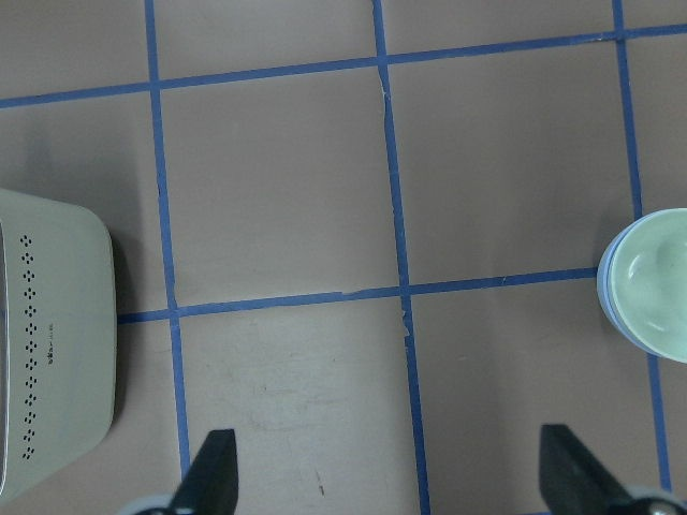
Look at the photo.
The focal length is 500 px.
Taking depth into account, the surface at (244, 462) and the surface at (390, 73) are 41.7 cm apart.
The estimated depth of the surface at (177, 209) from the camera is 50.6 cm.
The surface at (215, 323) has a depth from the camera of 50.9 cm.
distance from the surface at (215, 323) to the surface at (430, 258) is roughly 22.7 cm
The depth of the surface at (344, 214) is 50.2 cm.
The surface at (72, 294) has a depth from the camera of 42.3 cm.
Relative to the camera, the surface at (244, 462) sits at a depth of 50.9 cm.
The distance from the surface at (72, 294) to the surface at (344, 214) is 25.2 cm.
